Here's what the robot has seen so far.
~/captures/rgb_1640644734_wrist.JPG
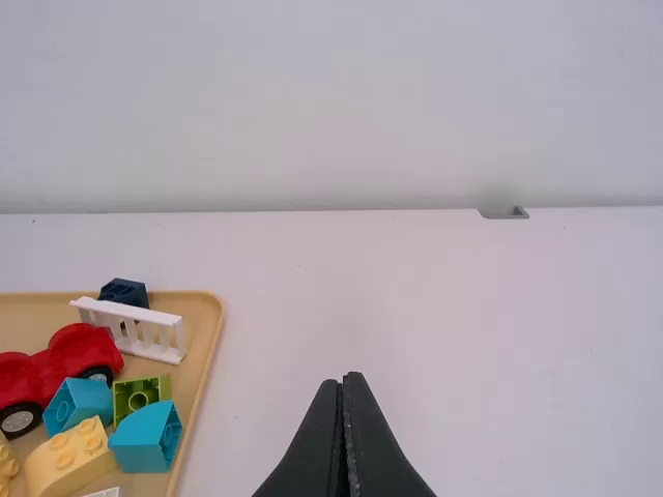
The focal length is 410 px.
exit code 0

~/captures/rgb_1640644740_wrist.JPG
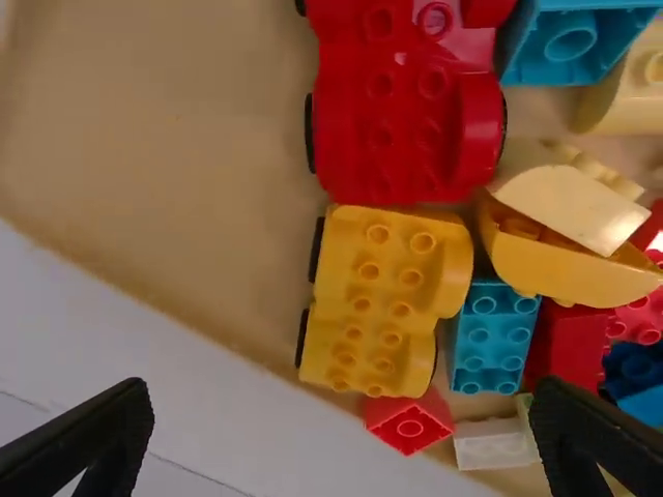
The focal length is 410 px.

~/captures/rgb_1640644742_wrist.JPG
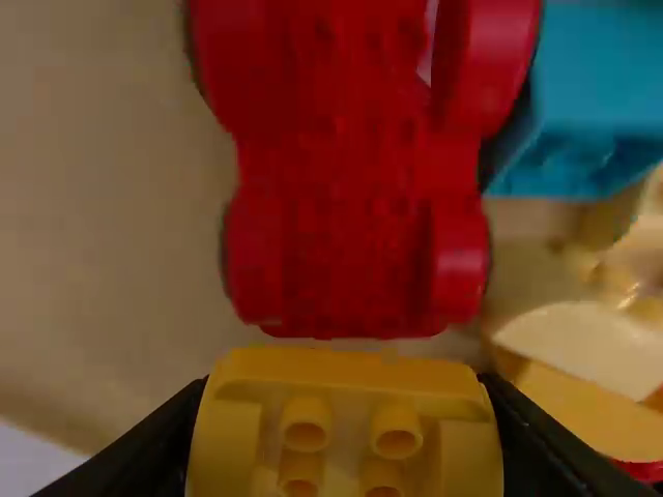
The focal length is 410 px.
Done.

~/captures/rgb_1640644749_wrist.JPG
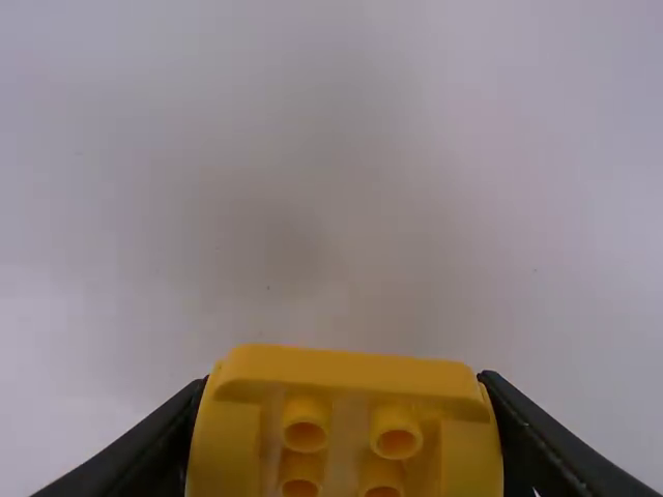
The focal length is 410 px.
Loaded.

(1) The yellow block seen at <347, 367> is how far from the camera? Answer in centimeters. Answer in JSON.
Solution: {"value_cm": 8.0}
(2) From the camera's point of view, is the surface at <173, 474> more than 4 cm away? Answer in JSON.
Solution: {"value": true}
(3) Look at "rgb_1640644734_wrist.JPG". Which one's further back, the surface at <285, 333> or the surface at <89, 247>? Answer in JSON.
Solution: {"value": "surface at <89, 247>"}
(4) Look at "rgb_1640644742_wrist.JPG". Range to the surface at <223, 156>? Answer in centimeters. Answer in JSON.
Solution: {"value_cm": 10.0}
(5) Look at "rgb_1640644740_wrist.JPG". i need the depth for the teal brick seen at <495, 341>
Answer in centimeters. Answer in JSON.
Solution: {"value_cm": 17.4}
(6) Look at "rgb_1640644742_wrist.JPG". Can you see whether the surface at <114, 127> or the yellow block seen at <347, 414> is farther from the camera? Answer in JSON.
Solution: {"value": "surface at <114, 127>"}
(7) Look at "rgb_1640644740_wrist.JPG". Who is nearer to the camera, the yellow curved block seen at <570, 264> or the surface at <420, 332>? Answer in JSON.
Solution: {"value": "yellow curved block seen at <570, 264>"}
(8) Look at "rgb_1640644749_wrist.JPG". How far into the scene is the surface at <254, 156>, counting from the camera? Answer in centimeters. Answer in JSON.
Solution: {"value_cm": 12.0}
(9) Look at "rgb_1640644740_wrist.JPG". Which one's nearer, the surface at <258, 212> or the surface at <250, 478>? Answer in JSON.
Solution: {"value": "surface at <258, 212>"}
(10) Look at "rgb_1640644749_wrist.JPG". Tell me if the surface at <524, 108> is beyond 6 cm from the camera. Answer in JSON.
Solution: {"value": true}
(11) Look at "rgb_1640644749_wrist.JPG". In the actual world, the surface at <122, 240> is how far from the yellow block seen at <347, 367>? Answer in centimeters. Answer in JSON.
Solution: {"value_cm": 9.4}
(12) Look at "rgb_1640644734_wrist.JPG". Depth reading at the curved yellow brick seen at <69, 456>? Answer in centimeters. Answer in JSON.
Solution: {"value_cm": 24.8}
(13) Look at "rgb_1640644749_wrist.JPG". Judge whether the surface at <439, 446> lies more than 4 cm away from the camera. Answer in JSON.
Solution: {"value": true}
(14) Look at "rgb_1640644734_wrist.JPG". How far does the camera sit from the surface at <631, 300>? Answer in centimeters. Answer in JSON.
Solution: {"value_cm": 40.8}
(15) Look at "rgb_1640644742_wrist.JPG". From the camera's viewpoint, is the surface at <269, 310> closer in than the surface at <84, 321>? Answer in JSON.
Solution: {"value": true}
